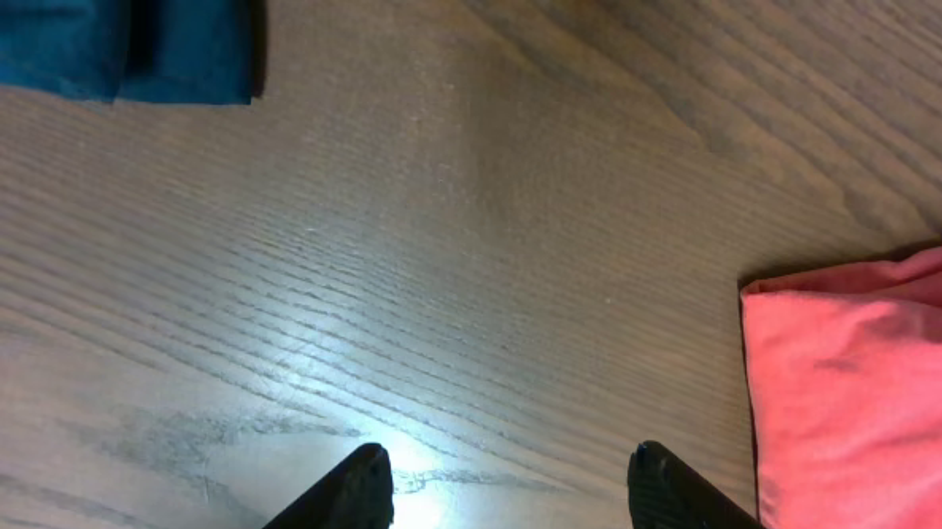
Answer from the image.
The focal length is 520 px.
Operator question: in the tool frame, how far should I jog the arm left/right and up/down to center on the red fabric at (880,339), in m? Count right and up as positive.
[0.185, -0.064]
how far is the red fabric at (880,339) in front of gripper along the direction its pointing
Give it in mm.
148
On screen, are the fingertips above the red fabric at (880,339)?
no
